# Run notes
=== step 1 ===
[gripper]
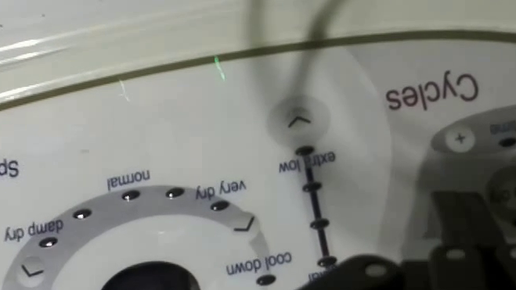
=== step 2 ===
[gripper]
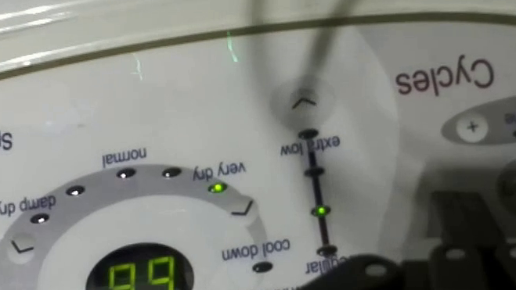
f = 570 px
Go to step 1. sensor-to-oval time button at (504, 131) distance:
18.6cm.
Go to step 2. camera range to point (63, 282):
19.3cm.
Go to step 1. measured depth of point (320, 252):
18.7cm.
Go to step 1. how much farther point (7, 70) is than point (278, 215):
3.2cm.
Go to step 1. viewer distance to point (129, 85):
21.2cm.
